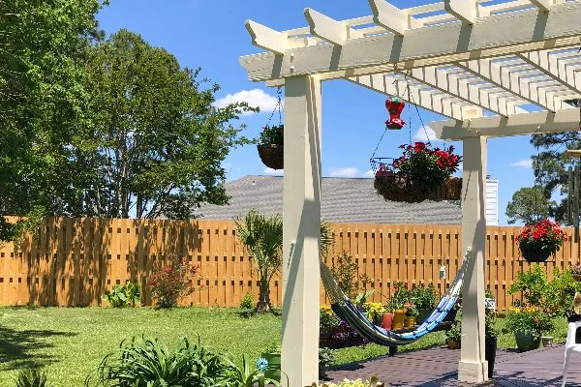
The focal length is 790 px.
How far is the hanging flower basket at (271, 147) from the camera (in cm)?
559.0
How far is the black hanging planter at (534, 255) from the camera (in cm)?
731.6
